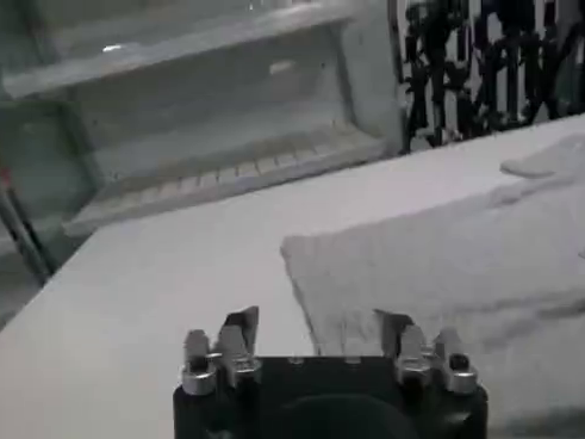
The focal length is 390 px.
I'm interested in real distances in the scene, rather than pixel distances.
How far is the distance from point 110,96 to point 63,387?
117.2cm

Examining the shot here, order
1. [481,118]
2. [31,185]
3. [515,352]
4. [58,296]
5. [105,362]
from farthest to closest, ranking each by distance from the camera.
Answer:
[481,118]
[31,185]
[58,296]
[105,362]
[515,352]

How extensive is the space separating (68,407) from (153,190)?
90.4 centimetres

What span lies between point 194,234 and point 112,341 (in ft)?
0.783

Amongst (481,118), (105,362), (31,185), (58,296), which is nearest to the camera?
(105,362)

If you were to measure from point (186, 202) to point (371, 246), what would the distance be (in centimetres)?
71.5

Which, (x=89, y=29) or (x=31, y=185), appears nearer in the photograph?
(x=31, y=185)

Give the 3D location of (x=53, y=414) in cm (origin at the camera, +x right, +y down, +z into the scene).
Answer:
(-19.9, 16.2, 32.3)

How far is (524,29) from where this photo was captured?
1216 mm

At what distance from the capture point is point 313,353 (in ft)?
1.062

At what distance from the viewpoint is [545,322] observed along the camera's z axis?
297 mm

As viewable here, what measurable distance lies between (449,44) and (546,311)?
1.062 metres

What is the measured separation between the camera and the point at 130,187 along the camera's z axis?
1237 millimetres

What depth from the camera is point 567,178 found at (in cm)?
51.1

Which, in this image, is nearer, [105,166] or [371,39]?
[371,39]

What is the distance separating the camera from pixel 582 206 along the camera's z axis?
0.438m

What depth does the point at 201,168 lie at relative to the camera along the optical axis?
1.256 m

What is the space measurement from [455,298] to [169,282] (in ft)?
1.089

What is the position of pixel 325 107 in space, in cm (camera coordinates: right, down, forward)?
(12.0, -40.1, 142.1)

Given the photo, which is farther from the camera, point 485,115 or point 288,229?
point 485,115

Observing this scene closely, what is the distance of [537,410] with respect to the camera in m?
0.234

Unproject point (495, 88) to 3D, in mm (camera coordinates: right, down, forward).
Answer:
(640, -412, 1239)

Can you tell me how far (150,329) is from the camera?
40.6cm
